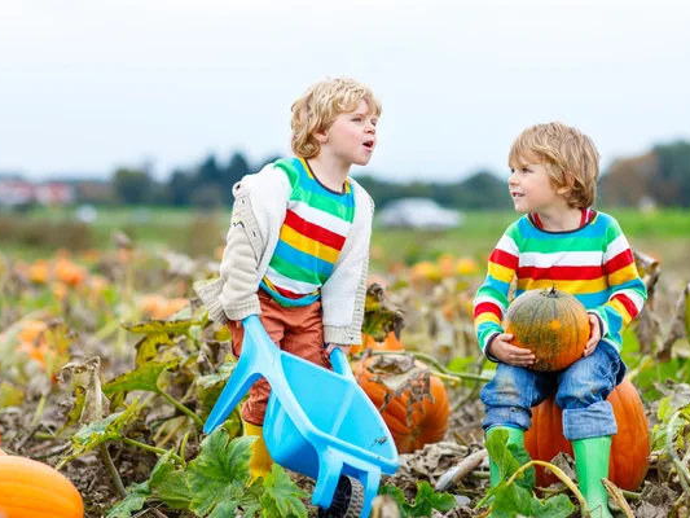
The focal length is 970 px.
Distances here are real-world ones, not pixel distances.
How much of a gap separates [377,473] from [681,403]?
3.59ft

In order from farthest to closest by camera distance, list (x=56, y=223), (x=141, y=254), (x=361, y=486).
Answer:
(x=56, y=223)
(x=141, y=254)
(x=361, y=486)

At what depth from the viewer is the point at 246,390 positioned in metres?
2.82

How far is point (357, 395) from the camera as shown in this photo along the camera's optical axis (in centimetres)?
275

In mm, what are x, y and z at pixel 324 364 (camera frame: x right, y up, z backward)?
(-67, -342, -3151)

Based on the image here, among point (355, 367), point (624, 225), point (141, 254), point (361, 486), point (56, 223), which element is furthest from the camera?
point (624, 225)

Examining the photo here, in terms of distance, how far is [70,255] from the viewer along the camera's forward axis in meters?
13.9

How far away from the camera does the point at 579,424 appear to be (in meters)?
2.75

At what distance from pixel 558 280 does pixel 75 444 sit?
4.98 feet

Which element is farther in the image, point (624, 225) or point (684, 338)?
point (624, 225)

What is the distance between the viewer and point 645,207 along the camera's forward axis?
71.2 feet

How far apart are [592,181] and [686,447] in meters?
0.81

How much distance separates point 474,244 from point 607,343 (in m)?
12.9

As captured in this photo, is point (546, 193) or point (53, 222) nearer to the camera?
point (546, 193)

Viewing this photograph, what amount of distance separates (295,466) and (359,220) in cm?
79

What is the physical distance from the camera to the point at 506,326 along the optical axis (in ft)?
9.33

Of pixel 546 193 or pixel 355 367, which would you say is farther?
pixel 355 367

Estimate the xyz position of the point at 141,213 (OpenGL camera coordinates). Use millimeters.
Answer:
(-4046, 915, -19357)

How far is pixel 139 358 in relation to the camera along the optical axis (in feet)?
12.0

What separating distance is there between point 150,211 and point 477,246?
295 inches

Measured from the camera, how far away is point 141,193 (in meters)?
20.3

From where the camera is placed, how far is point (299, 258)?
117 inches

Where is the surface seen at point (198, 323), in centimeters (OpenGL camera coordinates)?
(-54, -24, -361)
